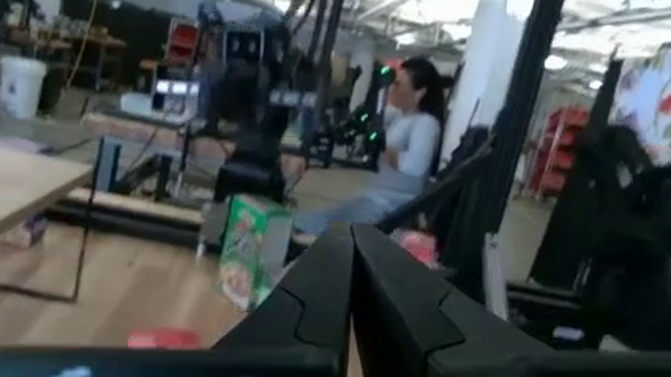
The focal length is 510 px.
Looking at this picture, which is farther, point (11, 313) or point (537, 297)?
point (537, 297)

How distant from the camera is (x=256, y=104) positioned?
53.7 centimetres

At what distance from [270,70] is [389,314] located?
518 mm

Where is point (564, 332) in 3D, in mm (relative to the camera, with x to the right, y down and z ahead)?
(361, 226, 840)

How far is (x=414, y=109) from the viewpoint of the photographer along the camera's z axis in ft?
6.655

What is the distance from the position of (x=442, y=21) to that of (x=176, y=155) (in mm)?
3196

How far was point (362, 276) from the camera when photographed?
87 mm

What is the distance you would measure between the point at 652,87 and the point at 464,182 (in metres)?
2.685

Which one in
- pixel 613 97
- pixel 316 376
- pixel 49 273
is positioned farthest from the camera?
pixel 613 97

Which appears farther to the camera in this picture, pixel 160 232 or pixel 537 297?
pixel 537 297

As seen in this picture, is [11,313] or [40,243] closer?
[11,313]

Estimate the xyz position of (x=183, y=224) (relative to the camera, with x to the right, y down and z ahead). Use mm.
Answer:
(-238, 56, 792)

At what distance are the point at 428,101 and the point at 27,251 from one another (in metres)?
1.668

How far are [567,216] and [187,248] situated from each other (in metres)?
2.738

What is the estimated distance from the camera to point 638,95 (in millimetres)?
2996

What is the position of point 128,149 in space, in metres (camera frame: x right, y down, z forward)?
(-0.750, -0.143, 1.806)

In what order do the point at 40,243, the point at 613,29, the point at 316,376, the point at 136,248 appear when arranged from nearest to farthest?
the point at 316,376 → the point at 40,243 → the point at 136,248 → the point at 613,29

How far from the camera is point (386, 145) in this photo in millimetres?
2000

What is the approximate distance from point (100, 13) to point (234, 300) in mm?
4221

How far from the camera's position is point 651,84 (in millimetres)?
2913

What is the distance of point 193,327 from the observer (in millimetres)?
542

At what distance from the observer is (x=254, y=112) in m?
0.538

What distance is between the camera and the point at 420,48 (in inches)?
170.65
